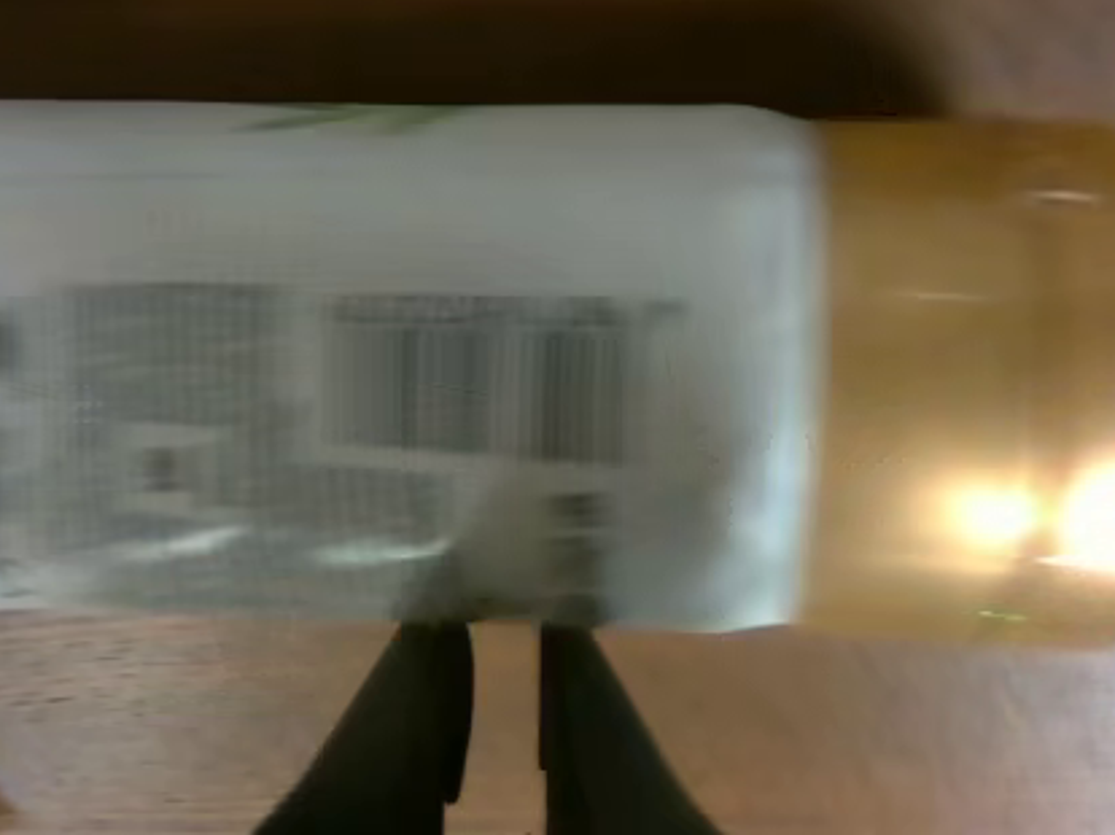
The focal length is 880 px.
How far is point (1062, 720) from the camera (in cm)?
11.7
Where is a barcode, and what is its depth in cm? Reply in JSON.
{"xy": [472, 375], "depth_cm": 8.1}
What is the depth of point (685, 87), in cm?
10.6
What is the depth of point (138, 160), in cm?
8.6
